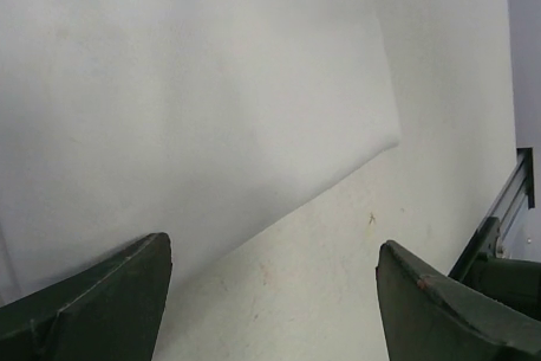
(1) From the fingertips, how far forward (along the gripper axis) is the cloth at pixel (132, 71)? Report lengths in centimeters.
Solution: 4.0 centimeters.
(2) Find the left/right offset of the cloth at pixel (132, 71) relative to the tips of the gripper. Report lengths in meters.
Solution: Left: 0.044 meters.
